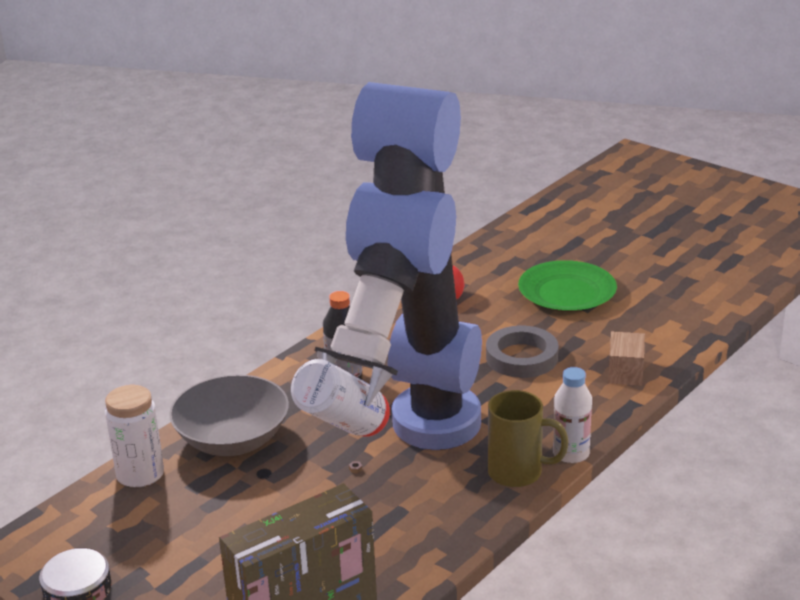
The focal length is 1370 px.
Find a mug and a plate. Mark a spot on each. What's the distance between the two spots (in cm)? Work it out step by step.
Mug: pixel (519, 438), depth ≈ 183.5 cm
Plate: pixel (567, 285), depth ≈ 232.7 cm
Difference in the image plane ≈ 24.3 cm
Depth difference = 232.7 - 183.5 = 49.2 cm
Straight-line distance = √(difference in the image plane² + depth difference²) = √(24.3² + 49.2²) = 54.9 cm
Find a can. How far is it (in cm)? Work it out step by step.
Pixel: (76, 576)
Edge pixels: (40, 574), (109, 574)
Size in the image = 109 - 40 = 69 px
Real size ≈ 8.6 cm
Distance = focal length · real size / size in the image = 1370 · 8.6 / 69 = 170.8 cm
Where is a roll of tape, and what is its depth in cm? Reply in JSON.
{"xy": [522, 364], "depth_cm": 209.0}
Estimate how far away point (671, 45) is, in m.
4.909
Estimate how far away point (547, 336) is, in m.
2.155
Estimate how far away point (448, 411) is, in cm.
195.2
